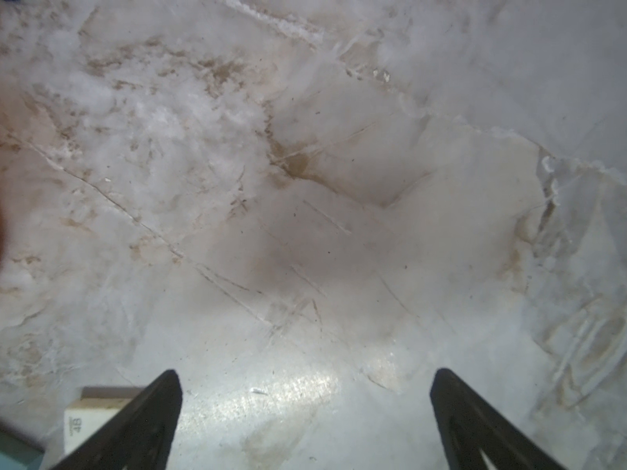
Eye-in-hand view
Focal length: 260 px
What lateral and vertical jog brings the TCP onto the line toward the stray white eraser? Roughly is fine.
Left: 12cm, then down: 5cm
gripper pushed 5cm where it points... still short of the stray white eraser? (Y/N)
N
